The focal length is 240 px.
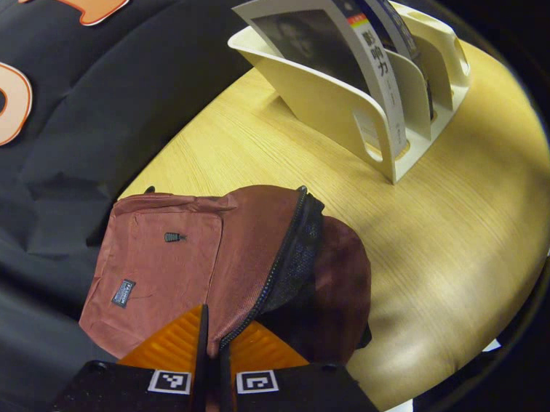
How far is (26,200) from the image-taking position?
1.336ft

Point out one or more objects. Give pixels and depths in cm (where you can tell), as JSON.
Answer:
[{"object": "white bookshelf", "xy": [347, 114], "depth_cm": 21.7}, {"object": "wooden table", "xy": [442, 239]}, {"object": "black cloth wall", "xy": [34, 166], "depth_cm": 37.1}, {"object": "maroon schoolbag", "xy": [172, 267], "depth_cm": 27.4}]

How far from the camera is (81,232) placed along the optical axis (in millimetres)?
524

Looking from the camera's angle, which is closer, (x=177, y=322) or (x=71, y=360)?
(x=177, y=322)

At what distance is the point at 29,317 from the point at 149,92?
30.47 inches

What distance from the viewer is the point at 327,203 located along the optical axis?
1.008ft

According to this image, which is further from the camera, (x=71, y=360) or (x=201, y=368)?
(x=71, y=360)

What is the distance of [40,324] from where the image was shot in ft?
0.983

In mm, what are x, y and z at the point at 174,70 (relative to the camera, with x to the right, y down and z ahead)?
(-213, -383, 439)

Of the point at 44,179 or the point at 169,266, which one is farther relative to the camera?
the point at 44,179

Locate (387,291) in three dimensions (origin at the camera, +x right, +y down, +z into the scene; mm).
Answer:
(132, 101, 224)

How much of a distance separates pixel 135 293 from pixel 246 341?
262mm

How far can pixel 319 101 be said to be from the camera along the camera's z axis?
0.245m

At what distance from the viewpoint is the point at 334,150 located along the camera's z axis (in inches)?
13.37

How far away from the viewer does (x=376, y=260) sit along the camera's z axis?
9.69 inches

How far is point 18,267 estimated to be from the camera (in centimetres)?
33.4

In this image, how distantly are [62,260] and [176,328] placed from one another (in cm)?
70.7

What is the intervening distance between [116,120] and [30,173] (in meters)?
0.329
